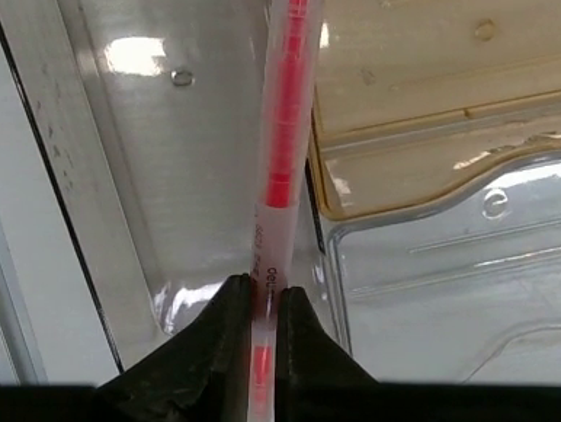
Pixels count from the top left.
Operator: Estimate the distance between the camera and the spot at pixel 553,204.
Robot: ~25.3 centimetres
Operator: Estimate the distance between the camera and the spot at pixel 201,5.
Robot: ~21.3 centimetres
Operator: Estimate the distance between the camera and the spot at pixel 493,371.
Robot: ~28.5 centimetres
